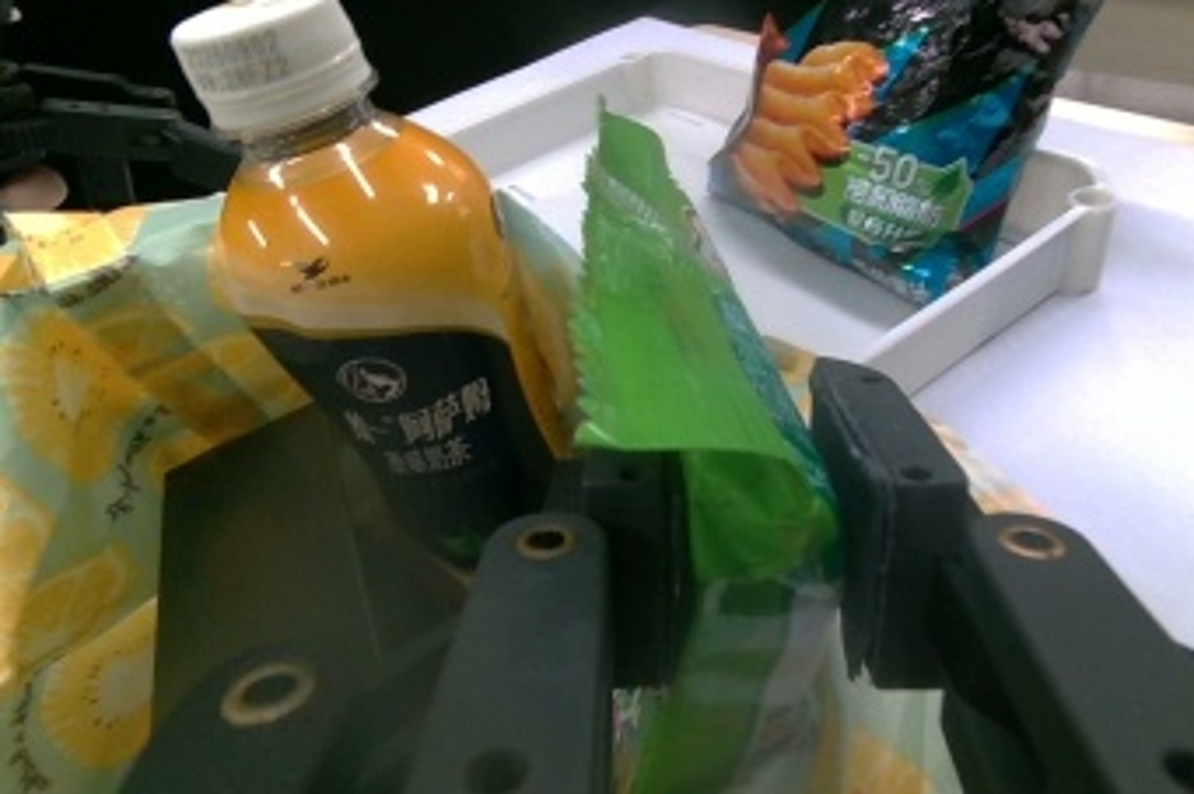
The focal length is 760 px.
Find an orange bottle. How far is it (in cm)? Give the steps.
Position in the image: (362, 253)
Opposite edges: (266, 341), (481, 173)
Size in pixels = sqrt((481 - 266)**2 + (341 - 173)**2) = 273 px
Physical size ~ 5.6 cm
Distance from the camera = focal length * physical size / size in pixels = 760 * 5.6 / 273 = 15.6 cm
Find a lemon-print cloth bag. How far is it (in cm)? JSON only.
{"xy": [99, 365], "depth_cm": 18.5}
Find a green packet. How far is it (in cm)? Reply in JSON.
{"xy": [684, 393], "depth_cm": 8.0}
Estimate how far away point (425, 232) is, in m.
0.150
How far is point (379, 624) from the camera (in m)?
0.173
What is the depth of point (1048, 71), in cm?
25.9
